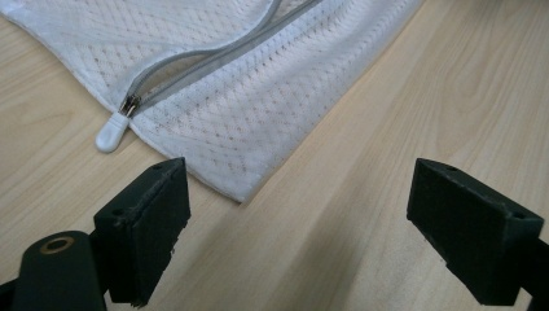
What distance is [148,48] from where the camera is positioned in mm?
166

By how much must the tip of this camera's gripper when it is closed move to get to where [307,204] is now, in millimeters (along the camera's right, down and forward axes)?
(5, 15, 16)

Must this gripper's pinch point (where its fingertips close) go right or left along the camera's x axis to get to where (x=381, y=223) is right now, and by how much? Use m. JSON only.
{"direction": "right", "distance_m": 0.039}

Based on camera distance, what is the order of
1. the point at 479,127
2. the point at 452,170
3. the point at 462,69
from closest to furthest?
1. the point at 452,170
2. the point at 479,127
3. the point at 462,69

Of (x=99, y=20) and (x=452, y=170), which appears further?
(x=99, y=20)

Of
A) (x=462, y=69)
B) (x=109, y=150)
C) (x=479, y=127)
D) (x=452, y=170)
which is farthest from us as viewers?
(x=462, y=69)

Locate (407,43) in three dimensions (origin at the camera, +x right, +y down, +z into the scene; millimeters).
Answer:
(90, -76, 190)

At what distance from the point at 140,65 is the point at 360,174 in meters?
0.134

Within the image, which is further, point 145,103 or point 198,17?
point 198,17

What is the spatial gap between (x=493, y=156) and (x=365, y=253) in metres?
0.095

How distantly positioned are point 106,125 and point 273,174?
0.279ft

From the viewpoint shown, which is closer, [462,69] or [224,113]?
[224,113]

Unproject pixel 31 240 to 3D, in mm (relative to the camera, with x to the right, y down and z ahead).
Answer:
(-98, 34, 112)

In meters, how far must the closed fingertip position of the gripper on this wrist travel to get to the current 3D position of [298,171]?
0.023

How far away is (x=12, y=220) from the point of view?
11.5 centimetres

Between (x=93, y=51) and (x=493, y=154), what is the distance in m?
0.233

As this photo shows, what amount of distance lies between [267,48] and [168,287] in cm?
14.0

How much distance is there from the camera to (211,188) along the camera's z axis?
0.423 feet

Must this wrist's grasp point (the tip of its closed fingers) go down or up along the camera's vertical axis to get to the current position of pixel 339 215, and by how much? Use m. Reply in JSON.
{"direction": "down", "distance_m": 0.020}

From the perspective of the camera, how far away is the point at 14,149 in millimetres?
130

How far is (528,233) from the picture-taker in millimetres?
61

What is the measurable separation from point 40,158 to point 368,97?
0.170 meters

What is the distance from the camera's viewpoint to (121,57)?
0.532 ft

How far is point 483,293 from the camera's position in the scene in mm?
68

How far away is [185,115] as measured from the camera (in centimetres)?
14.6

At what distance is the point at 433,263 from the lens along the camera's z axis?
121 millimetres

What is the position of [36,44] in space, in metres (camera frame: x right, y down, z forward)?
(-0.138, -0.064, 0.162)
